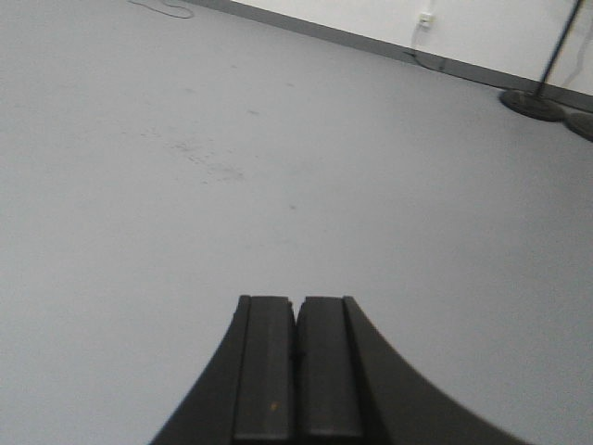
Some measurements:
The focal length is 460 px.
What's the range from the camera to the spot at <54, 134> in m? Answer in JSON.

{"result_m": 1.73}

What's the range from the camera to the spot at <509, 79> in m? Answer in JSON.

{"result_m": 2.83}

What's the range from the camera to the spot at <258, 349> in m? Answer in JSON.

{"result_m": 0.13}

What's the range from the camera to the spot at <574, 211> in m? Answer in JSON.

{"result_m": 1.83}

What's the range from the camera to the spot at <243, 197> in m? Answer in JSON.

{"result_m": 1.60}

